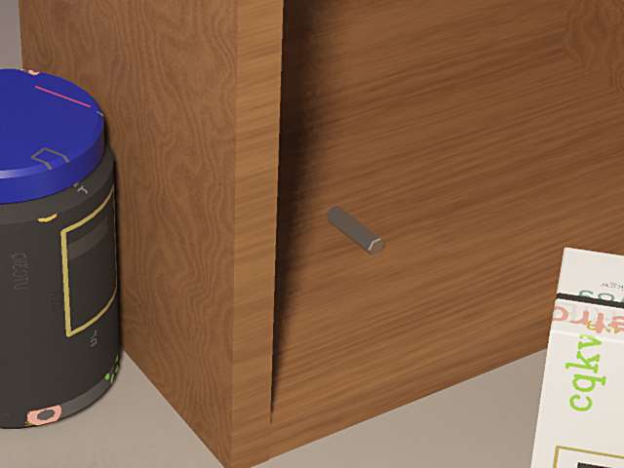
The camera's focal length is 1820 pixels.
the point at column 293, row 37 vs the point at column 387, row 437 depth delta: 122 millimeters
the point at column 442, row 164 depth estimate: 881 millimeters
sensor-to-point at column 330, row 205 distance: 849 millimeters
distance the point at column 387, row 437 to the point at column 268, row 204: 137 millimeters
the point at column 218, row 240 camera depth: 667 millimeters
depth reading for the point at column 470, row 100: 931 millimeters
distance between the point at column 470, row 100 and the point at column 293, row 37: 114 millimeters
